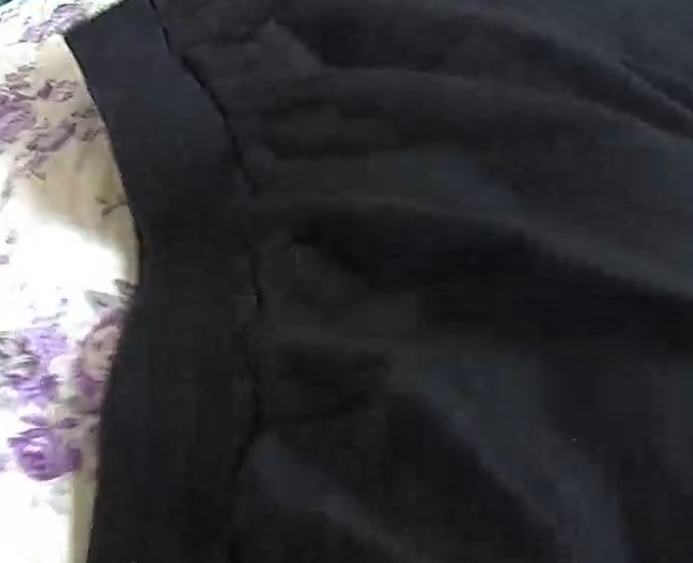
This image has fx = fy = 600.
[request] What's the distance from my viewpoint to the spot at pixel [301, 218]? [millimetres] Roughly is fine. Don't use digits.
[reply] One hundred fifty-four millimetres.
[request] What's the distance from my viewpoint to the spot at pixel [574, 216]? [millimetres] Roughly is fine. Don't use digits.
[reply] One hundred fifty-four millimetres.
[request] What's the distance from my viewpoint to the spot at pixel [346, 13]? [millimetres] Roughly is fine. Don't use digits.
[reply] Two hundred twenty-eight millimetres.
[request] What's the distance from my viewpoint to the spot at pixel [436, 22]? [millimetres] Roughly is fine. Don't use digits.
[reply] Two hundred twenty-four millimetres.
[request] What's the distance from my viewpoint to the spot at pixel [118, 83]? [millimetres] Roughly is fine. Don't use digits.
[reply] One hundred eighty-nine millimetres.
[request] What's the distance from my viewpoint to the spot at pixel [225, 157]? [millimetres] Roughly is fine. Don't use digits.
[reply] One hundred seventy-four millimetres.
